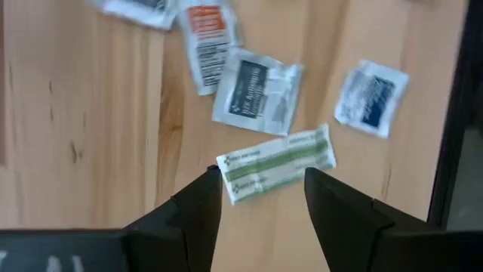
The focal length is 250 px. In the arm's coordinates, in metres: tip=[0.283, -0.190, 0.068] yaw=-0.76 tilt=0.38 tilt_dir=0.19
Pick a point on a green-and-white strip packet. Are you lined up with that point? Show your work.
Green-and-white strip packet: at (275, 163)
Going straight down, the gripper lands at: (238, 161)
Offset right in the picture: about 0.027 m
Offset up in the picture: about -0.002 m
Picture right, in the arm's axes = (cos(yaw), sin(yaw)) = (cos(-0.76), sin(-0.76)) = (0.725, -0.689)
Picture up, in the arm's axes = (-sin(yaw), cos(yaw)) = (0.689, 0.725)
Move = offset right * picture right + offset up * picture up = 0.027 * (0.725, -0.689) + (-0.002) * (0.689, 0.725) = (0.018, -0.020) m
New position = tip + move = (0.283, -0.190) + (0.018, -0.020) = (0.301, -0.210) m
Length of the move = sqrt(0.018^2 + (-0.020)^2) = 0.027 m
Lined up (within 0.02 m)? 0.027 >= 0.02, so no
